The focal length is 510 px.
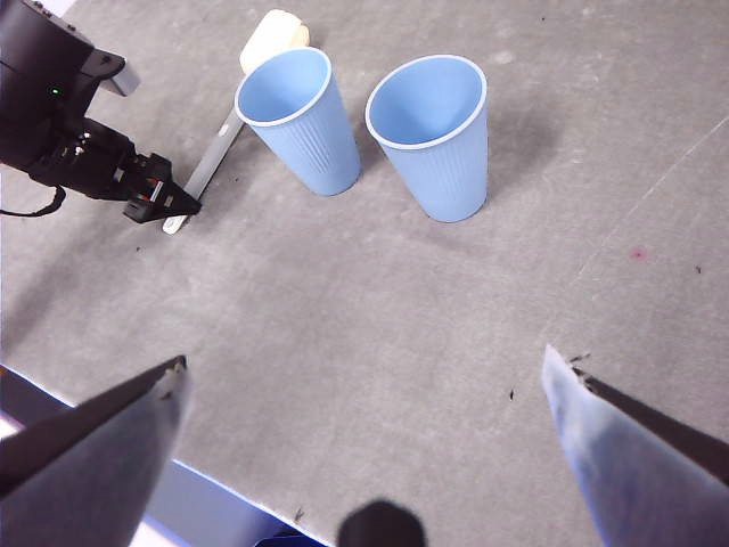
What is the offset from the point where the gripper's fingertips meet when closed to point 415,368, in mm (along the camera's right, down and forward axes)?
(30, 44, 234)

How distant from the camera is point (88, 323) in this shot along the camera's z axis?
19.46 inches

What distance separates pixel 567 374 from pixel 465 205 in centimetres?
28.8

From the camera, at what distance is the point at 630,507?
9.9cm

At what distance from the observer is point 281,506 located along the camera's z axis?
1.151 ft

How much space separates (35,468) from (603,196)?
388mm

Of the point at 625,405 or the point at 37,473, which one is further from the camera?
the point at 625,405

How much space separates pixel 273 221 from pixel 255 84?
122mm

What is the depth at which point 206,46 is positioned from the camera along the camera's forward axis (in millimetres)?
664

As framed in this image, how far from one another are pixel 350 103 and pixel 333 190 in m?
0.118

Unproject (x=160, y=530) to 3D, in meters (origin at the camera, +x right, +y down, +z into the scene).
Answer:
(-0.158, 0.192, 0.382)

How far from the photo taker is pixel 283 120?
382 mm

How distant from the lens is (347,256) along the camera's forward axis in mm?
435

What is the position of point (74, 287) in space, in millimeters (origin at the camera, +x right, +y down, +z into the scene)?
(-303, 16, 524)

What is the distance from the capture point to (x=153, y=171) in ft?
1.505

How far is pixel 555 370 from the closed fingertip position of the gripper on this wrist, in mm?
46

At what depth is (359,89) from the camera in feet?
1.741

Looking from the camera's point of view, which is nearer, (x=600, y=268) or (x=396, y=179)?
(x=600, y=268)

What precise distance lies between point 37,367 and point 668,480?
1.796 feet

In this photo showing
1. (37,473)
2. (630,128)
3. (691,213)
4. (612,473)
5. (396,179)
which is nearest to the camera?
(37,473)

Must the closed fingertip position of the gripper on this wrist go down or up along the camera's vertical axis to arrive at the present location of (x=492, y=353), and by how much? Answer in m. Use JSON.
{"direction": "down", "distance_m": 0.031}

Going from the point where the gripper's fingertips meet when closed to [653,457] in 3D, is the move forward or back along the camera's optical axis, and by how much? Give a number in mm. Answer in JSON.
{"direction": "back", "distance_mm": 42}

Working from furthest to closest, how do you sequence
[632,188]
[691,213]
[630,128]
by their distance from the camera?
[630,128] → [632,188] → [691,213]

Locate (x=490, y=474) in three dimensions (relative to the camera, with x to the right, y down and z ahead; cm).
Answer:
(7.2, 12.6, 31.9)

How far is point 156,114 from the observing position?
0.625 meters

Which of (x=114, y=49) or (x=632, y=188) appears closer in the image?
(x=632, y=188)

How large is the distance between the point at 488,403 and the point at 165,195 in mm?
338
